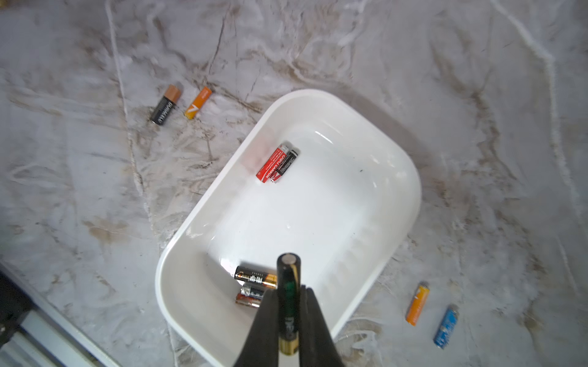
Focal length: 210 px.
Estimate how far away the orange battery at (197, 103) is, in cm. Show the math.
Physical size: about 4.2 cm
Edge pixels: (187, 117), (209, 88)
Apparent size = sqrt((209 - 187)^2 + (117 - 88)^2) = 36 px
Distance = focal length * physical size / apparent size = 210 * 4.2 / 36 = 24.5 cm
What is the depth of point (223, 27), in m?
0.265
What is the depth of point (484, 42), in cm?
25.7
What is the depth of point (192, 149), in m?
0.258
